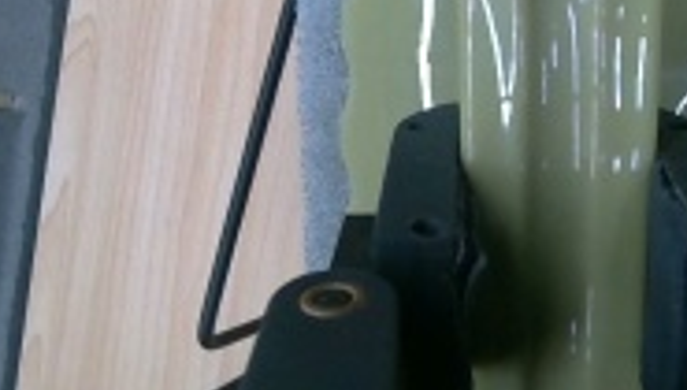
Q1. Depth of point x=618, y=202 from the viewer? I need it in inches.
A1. 3 inches

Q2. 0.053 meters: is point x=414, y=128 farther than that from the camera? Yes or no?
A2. yes

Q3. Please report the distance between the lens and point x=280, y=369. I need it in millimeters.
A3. 66 millimeters

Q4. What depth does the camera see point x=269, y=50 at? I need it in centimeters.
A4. 34 centimeters

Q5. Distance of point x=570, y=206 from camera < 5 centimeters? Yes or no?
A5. no

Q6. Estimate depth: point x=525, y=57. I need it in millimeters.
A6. 83 millimeters

